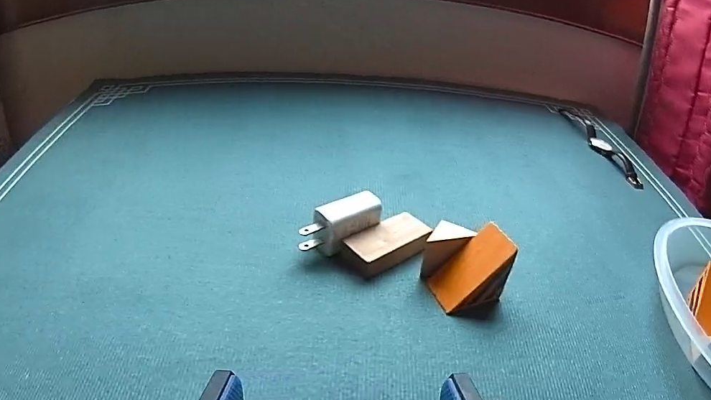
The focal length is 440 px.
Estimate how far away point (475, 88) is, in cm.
57.0
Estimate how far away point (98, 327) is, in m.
0.237
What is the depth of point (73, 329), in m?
0.234
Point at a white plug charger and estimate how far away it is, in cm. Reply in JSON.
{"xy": [351, 215], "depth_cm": 28.3}
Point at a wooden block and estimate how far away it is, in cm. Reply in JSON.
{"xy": [395, 240], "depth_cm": 28.9}
